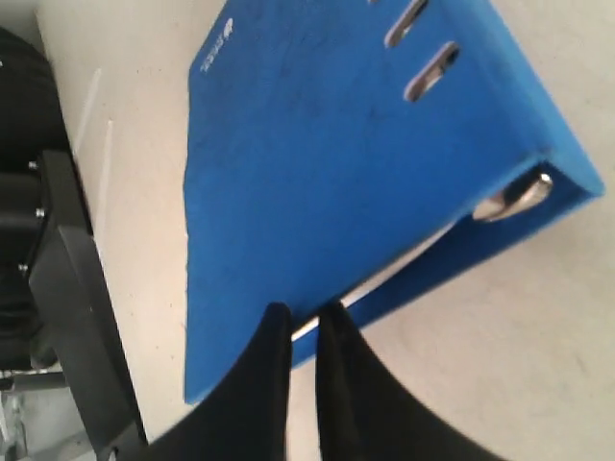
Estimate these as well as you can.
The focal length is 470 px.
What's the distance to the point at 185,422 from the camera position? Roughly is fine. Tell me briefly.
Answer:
Estimated at 0.07 metres.
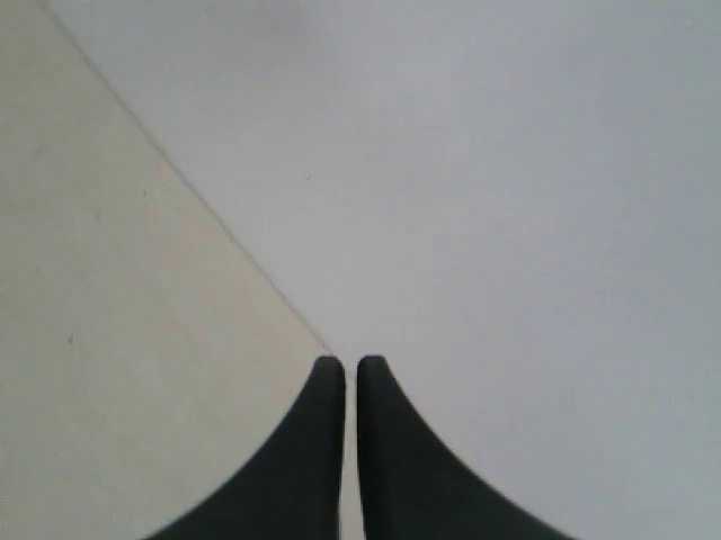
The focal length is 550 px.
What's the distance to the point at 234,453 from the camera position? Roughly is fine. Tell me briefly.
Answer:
Estimated at 0.38 metres.
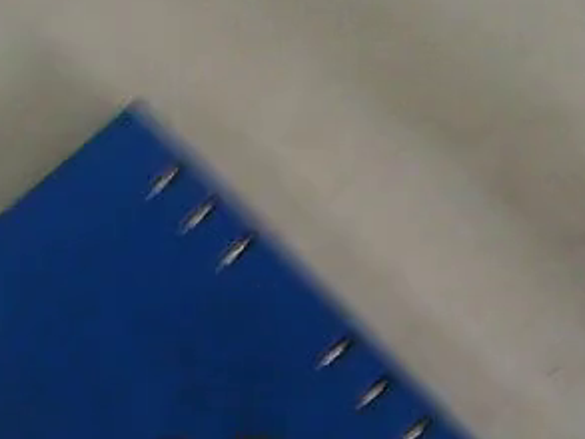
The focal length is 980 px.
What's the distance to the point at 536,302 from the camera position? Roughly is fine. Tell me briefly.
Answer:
Estimated at 0.39 metres.
